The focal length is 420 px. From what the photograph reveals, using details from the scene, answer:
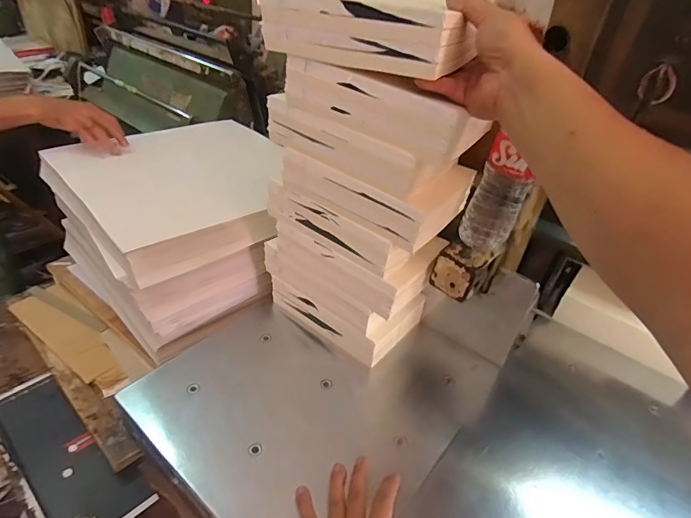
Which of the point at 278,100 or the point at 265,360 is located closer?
the point at 278,100

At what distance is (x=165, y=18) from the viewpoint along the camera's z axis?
4.469ft

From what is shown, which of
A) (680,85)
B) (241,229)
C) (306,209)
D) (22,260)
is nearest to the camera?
(680,85)

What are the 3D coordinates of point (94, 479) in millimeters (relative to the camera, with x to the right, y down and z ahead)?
(-355, 311, 580)

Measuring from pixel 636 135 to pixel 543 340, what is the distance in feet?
1.900

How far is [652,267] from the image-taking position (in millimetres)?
274

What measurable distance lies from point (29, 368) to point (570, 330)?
94.5 cm

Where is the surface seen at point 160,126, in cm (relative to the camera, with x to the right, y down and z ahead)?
(-57.8, -41.2, 129.4)

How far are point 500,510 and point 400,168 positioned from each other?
40.3 cm

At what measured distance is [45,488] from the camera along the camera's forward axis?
21.85 inches

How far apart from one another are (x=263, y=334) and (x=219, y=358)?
0.081 metres

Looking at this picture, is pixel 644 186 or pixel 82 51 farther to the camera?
pixel 82 51

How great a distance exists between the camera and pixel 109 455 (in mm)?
589

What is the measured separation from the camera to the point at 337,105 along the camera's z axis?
480 millimetres

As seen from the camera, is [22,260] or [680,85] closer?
[680,85]

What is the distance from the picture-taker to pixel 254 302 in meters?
0.761

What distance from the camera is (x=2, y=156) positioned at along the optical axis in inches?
58.82

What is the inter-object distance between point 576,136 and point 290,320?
0.524 metres

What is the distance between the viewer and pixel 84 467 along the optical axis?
589 mm

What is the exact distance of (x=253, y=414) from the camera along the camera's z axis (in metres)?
0.556

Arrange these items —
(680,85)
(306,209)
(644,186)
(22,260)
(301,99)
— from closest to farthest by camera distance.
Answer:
(644,186), (680,85), (301,99), (306,209), (22,260)

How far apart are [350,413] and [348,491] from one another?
12.8 centimetres

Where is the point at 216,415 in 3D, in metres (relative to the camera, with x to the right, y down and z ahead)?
(-0.173, 0.209, 0.552)
